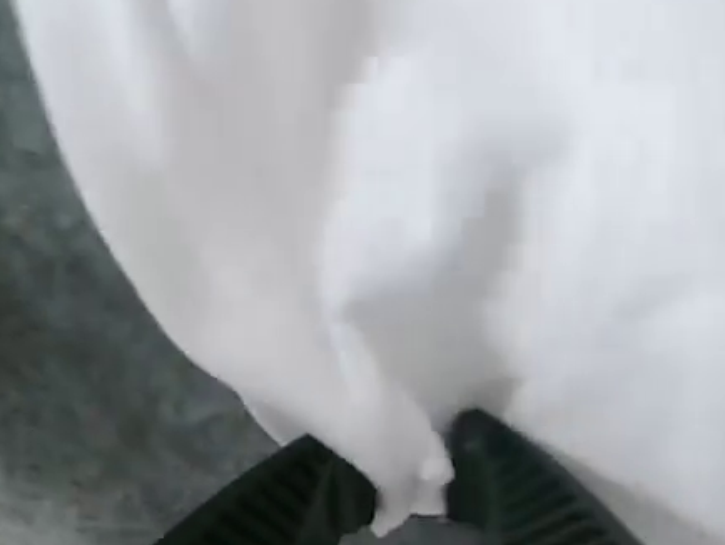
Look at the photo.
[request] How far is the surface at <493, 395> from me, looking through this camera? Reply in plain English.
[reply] I'd estimate 4.9 inches.
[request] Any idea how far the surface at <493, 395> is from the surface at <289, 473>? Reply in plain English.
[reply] ~1.4 inches
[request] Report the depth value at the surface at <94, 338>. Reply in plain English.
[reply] It's roughly 6.3 inches from the lens.
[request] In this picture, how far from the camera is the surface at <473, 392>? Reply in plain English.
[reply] Its depth is about 4.9 inches.
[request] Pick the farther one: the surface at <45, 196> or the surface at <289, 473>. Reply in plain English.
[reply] The surface at <45, 196>, by depth.
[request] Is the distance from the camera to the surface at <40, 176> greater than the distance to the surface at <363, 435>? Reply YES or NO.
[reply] YES
